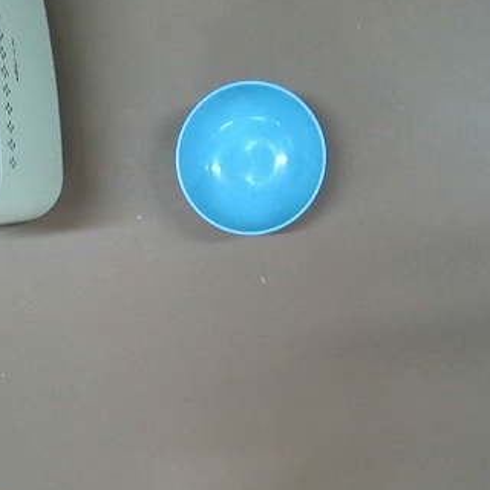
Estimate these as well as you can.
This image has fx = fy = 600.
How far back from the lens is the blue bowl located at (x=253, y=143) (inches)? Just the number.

22.2

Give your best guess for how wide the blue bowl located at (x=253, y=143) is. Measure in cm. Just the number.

13.5

